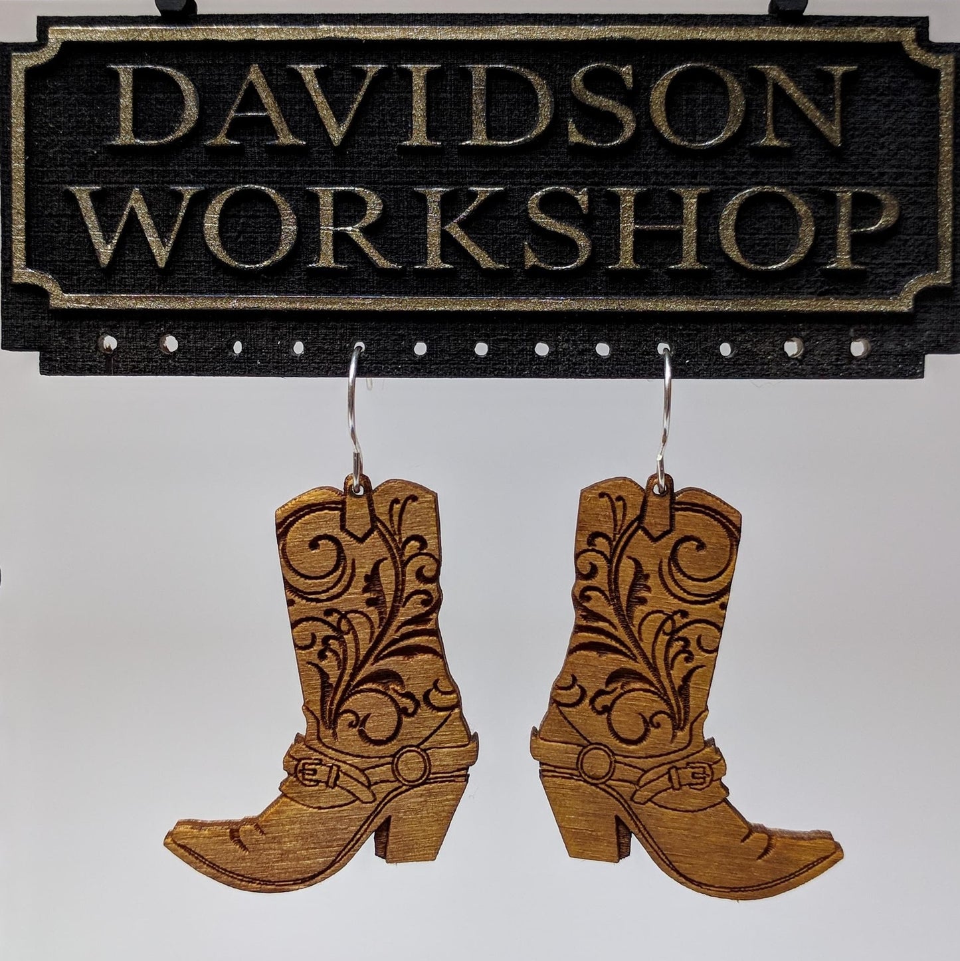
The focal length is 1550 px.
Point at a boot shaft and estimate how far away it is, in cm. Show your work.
Pixel: (645, 617)
Edges: (624, 753), (668, 476)
Apparent size = sqrt((668 - 624)**2 + (753 - 476)**2) = 280 px
Real size ~ 3.6 cm
Distance = focal length * real size / apparent size = 1550 * 3.6 / 280 = 19.9 cm
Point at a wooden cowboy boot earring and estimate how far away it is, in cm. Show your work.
Pixel: (658, 694)
Edges: (665, 351), (688, 886)
Apparent size = sqrt((688 - 665)**2 + (886 - 351)**2) = 535 px
Real size ~ 6.8 cm
Distance = focal length * real size / apparent size = 1550 * 6.8 / 535 = 19.7 cm
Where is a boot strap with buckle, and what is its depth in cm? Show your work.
Pixel: (357, 782)
Edges: (281, 786), (475, 759)
Apparent size = sqrt((475 - 281)**2 + (786 - 759)**2) = 196 px
Real size ~ 2.5 cm
Distance = focal length * real size / apparent size = 1550 * 2.5 / 196 = 19.8 cm
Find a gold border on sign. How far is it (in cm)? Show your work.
Pixel: (481, 30)
Edges: (17, 165), (953, 172)
Apparent size = sqrt((953 - 17)**2 + (172 - 165)**2) = 936 px
Real size ~ 12.3 cm
Distance = focal length * real size / apparent size = 1550 * 12.3 / 936 = 20.4 cm
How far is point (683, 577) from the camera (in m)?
0.196
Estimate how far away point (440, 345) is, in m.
0.206
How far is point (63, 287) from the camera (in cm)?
20.7
